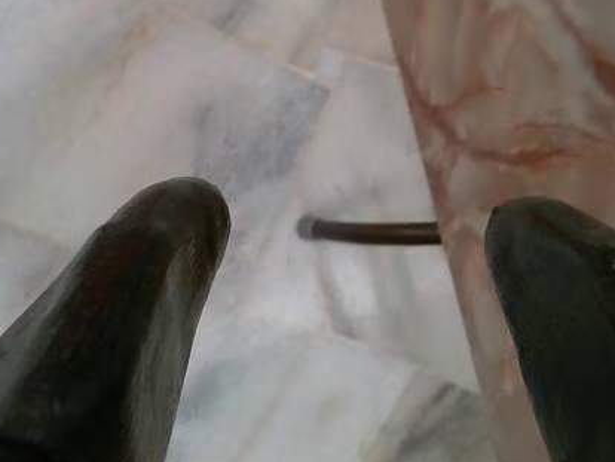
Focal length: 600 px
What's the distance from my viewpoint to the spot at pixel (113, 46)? That's 615 mm.
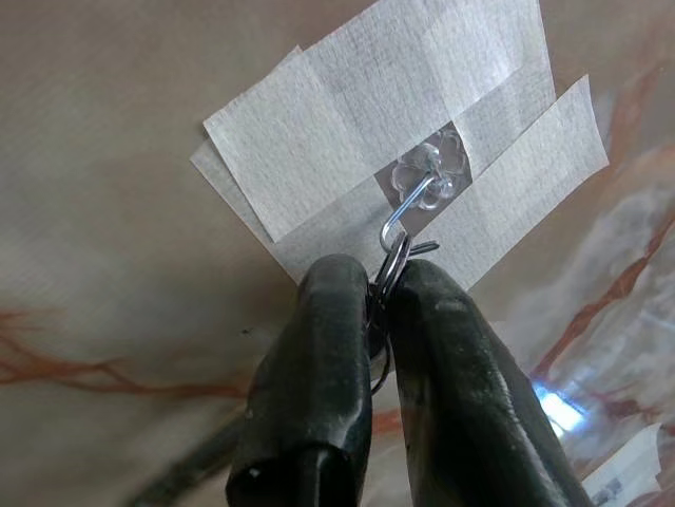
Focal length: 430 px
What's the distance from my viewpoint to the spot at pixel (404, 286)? That's 103 mm.
